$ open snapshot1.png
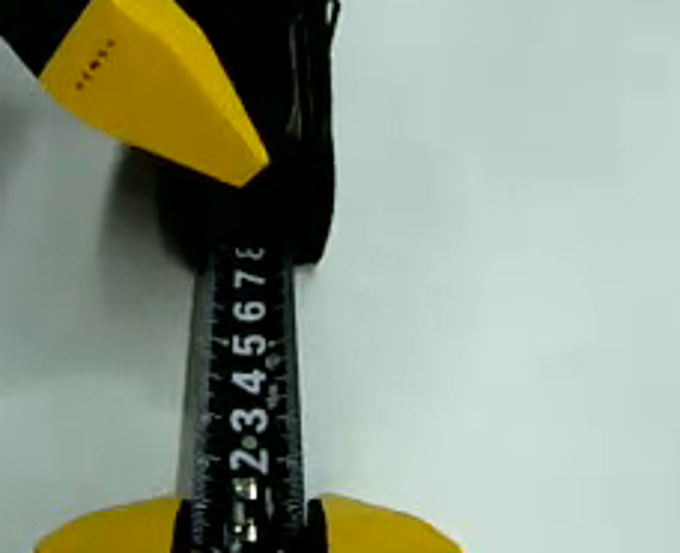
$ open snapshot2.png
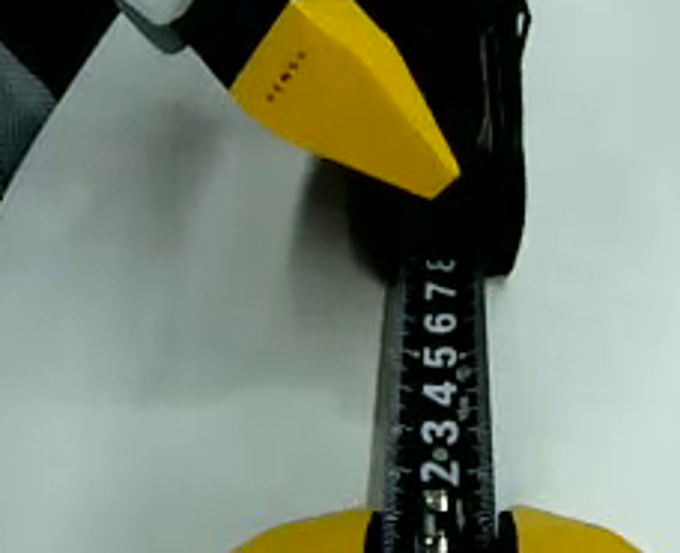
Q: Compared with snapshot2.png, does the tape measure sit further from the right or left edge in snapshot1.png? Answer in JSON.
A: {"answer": "right"}
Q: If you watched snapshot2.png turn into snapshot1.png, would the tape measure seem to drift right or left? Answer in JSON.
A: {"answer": "left"}
